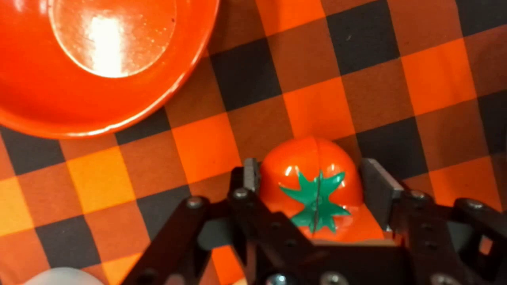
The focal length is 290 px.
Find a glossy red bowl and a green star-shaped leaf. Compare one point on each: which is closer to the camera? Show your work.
Glossy red bowl: at (101, 56), depth ≈ 20.0 cm
Green star-shaped leaf: at (312, 196), depth ≈ 14.4 cm
Comparison: 14.4 < 20.0
Closer to the camera: green star-shaped leaf
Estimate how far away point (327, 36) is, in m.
0.192
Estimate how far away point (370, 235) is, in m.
0.201
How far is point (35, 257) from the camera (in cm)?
22.0
